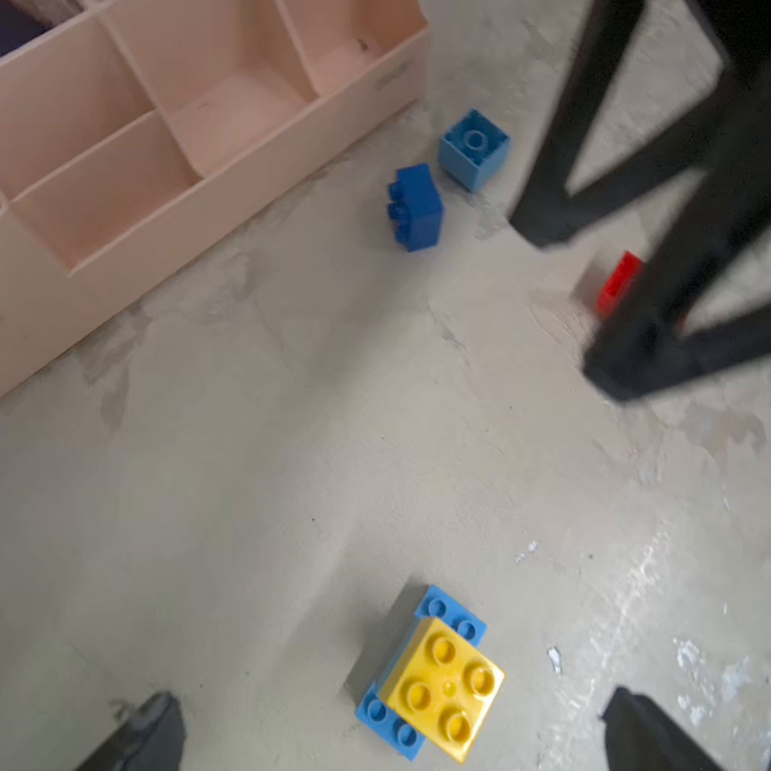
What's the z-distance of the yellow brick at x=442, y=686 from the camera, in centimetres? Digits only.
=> 17.5
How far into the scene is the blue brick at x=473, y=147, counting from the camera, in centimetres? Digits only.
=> 31.3
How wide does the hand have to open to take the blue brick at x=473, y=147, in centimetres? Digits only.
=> 3.9
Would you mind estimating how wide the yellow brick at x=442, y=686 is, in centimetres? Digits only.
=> 3.3
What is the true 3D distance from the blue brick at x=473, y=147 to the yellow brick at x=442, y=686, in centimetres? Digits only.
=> 27.7
